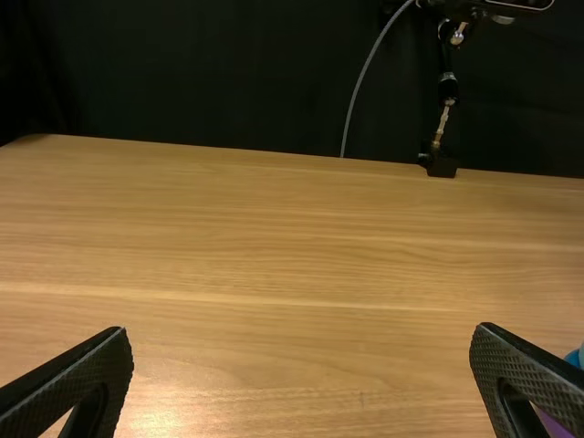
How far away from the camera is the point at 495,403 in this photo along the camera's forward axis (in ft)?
0.23

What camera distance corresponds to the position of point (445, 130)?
0.72 metres

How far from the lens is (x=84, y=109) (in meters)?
0.66

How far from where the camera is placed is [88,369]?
0.07 m

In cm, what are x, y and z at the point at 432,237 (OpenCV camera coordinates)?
(16.5, 2.5, 42.5)

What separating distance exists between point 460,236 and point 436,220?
3.9cm

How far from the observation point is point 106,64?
24.59 inches

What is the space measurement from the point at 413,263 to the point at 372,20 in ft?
1.46

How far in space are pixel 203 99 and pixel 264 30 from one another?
16.4 centimetres

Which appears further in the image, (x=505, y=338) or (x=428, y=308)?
(x=428, y=308)

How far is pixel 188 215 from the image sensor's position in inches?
16.29

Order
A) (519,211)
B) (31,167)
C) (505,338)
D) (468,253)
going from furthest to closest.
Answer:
(519,211) → (31,167) → (468,253) → (505,338)

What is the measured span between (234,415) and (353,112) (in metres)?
0.58

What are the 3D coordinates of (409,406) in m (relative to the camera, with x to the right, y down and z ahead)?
(0.077, 0.128, 0.238)

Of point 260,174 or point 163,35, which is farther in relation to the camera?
point 163,35

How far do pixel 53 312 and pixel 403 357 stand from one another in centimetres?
27.4

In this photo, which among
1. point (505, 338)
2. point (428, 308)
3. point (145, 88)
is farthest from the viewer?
point (145, 88)

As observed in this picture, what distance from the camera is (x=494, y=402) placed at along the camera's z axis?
7.2 cm

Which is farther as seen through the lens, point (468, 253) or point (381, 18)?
point (381, 18)

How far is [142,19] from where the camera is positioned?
1.945 ft

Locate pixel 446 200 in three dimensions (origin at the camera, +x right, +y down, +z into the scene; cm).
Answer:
(22.0, -2.4, 51.6)

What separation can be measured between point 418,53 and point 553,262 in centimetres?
41.5

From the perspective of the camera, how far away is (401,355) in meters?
0.27
